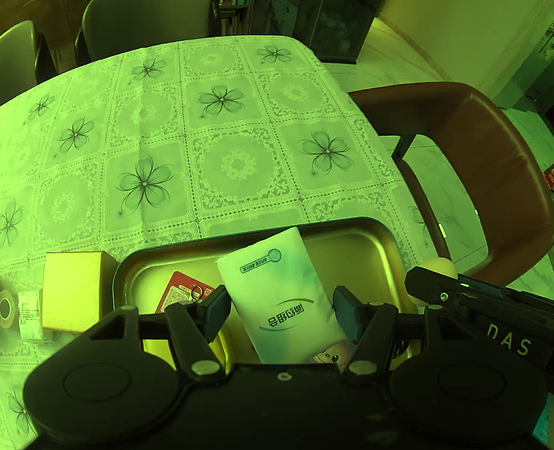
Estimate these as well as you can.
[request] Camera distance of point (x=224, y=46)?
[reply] 0.460 m or so.
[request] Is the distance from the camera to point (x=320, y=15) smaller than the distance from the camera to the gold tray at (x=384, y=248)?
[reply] No
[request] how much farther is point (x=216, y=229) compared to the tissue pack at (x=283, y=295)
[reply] It's 0.166 m farther away.
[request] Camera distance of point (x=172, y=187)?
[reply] Maybe 0.315 m.
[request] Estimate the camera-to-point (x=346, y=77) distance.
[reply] It's 1.671 m away.
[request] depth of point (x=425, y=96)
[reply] Somewhere near 0.568 m.
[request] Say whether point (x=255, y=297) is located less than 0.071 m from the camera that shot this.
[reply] No
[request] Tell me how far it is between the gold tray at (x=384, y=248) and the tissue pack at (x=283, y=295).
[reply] It comes to 0.214 m.
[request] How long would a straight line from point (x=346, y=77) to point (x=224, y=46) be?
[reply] About 1.520 m, straight-line.
